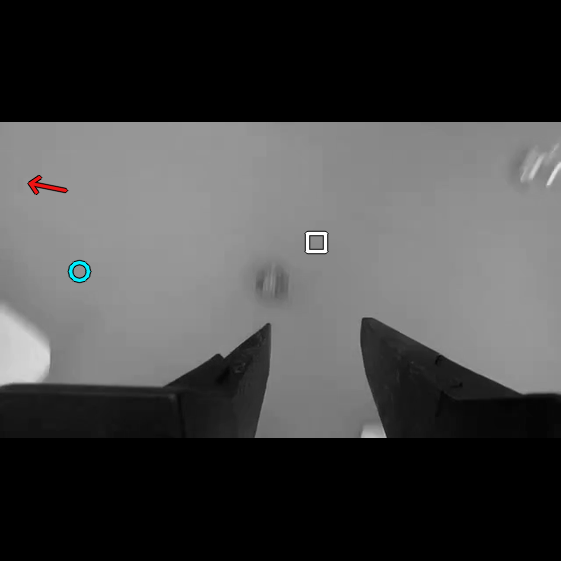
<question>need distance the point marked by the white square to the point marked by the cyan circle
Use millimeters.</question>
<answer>157</answer>
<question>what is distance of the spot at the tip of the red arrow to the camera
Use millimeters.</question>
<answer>181</answer>
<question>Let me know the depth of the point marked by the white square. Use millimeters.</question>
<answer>192</answer>
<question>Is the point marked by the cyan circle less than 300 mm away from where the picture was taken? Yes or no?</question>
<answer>Yes</answer>
